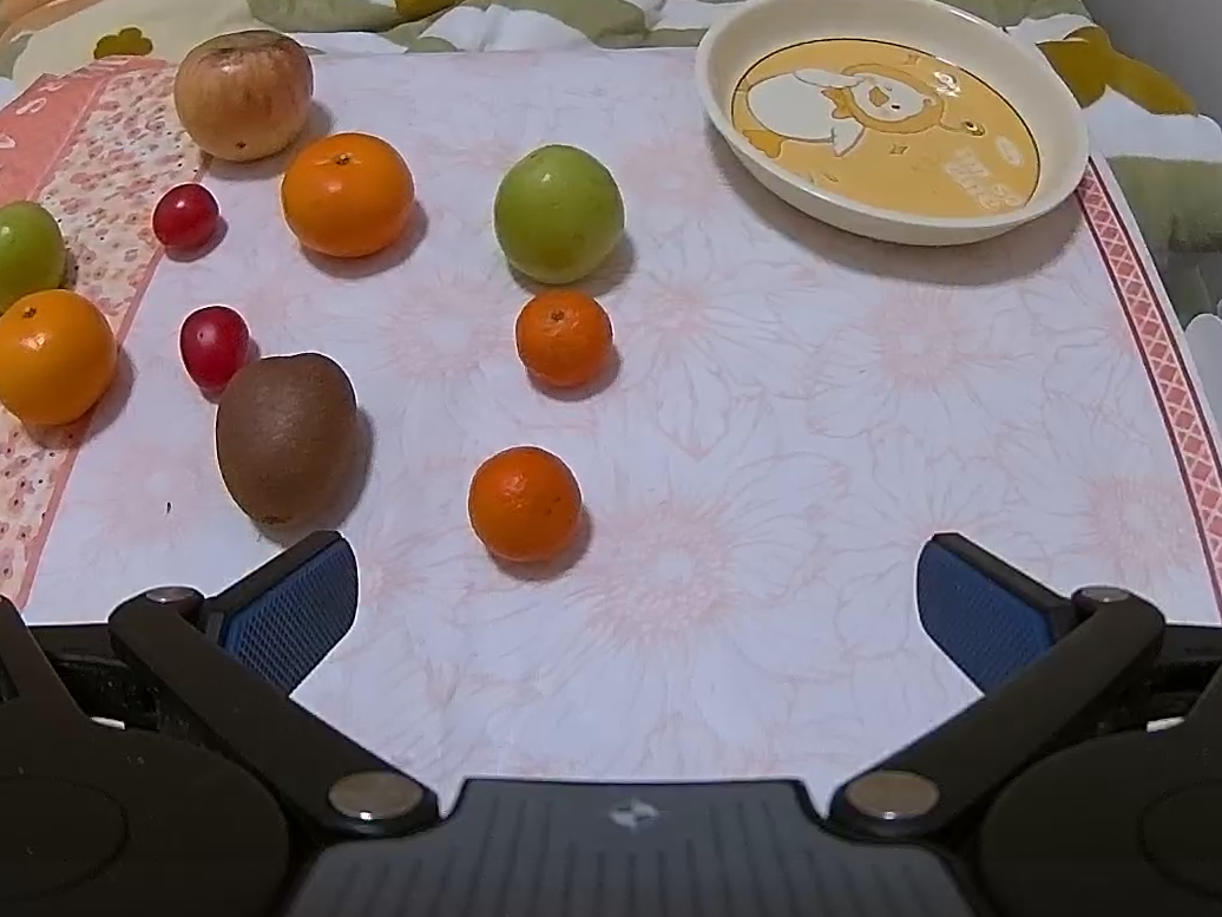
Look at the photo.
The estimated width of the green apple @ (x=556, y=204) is five centimetres.
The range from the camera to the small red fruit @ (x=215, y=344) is thirty-two centimetres.
